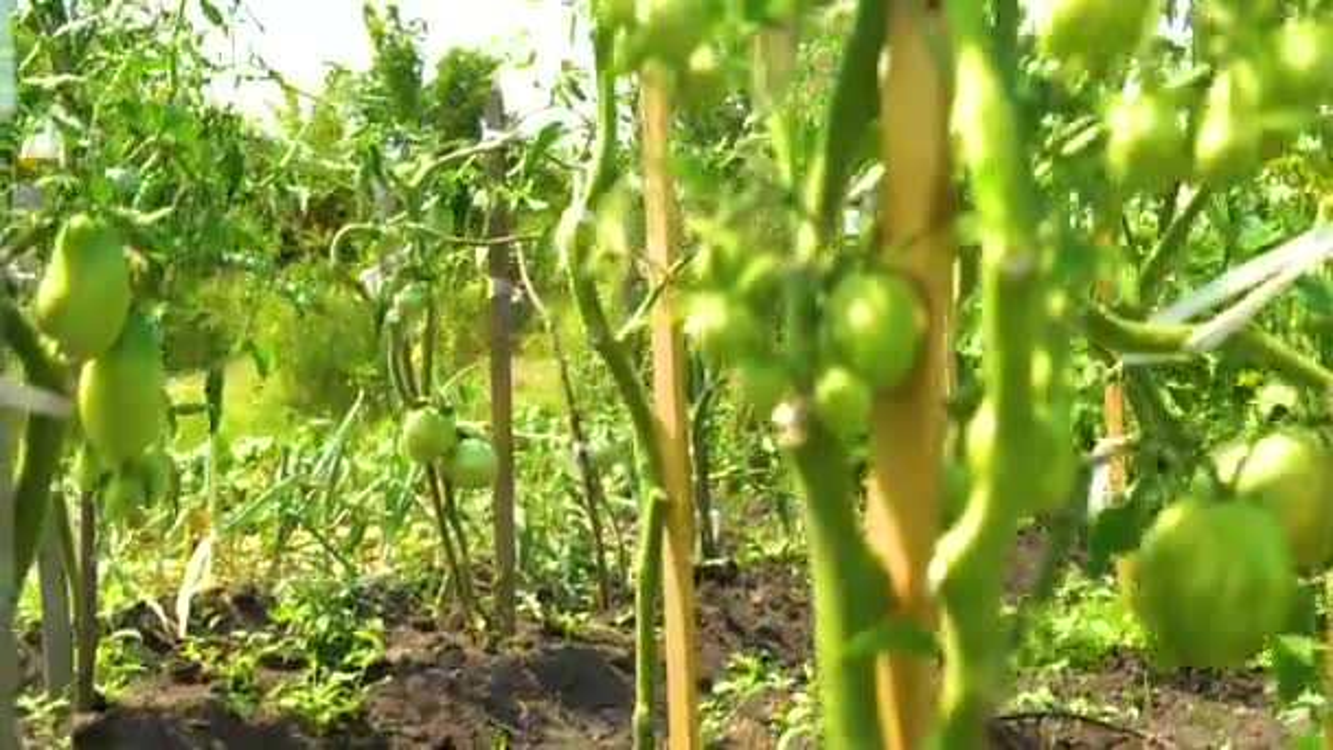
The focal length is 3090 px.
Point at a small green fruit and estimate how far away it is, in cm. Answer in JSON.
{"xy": [123, 393], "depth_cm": 150.7}
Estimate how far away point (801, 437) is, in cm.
121.1
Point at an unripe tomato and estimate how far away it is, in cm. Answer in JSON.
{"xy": [1213, 582], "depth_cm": 124.9}
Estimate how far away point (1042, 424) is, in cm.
113.2
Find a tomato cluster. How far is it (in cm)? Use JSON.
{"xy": [108, 362], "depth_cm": 150.3}
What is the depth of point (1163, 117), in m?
1.279
